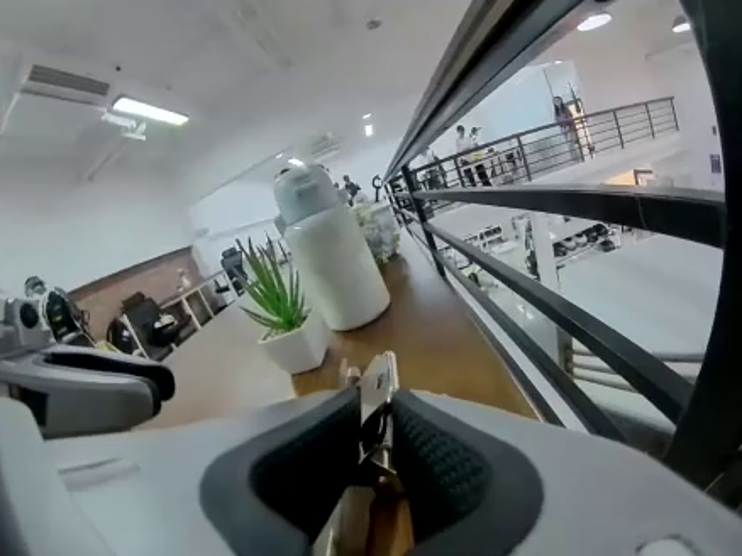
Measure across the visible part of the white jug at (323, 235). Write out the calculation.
Real span ≈ 17.2 cm
Edge pixels: (293, 167), (362, 325)
Span in the image = √((362 − 293)² + (325 − 167)²) = 172 px
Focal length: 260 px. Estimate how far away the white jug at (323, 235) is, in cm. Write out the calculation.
Depth = focal length × real span / span in the image = 260 × 17.2 / 172 = 26.0 cm
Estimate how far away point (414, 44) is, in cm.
300.2
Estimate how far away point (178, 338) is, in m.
3.271
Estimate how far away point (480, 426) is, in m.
0.069
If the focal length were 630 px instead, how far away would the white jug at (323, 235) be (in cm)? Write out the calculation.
Depth = focal length × real span / span in the image = 630 × 17.2 / 172 = 63.0 cm
